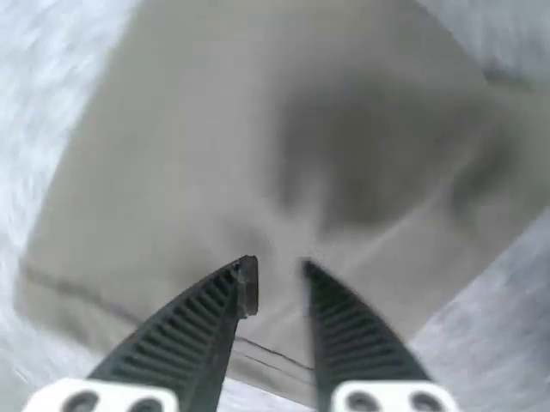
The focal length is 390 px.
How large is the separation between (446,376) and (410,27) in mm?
160

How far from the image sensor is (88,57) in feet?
0.496

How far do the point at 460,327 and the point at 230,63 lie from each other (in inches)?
6.09

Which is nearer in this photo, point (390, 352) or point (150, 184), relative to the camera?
point (390, 352)

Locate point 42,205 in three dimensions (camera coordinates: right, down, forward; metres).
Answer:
(-0.107, 0.000, 0.172)

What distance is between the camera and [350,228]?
0.552 feet

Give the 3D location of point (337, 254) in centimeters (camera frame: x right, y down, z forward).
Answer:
(2.4, 2.1, 17.3)

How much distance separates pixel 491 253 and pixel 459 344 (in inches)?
1.89

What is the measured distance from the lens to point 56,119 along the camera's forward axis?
0.159m

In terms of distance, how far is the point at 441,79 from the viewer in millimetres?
147

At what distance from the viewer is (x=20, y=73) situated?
0.154 metres

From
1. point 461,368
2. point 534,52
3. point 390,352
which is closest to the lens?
point 390,352

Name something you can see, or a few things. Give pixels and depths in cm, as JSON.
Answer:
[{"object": "dark olive cloth shirt", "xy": [259, 138], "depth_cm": 15.8}]

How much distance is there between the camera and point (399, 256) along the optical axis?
6.74 inches

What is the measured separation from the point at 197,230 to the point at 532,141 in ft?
0.464

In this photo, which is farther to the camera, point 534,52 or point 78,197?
point 78,197

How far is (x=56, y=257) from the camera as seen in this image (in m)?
0.177

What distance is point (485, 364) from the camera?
0.612 feet
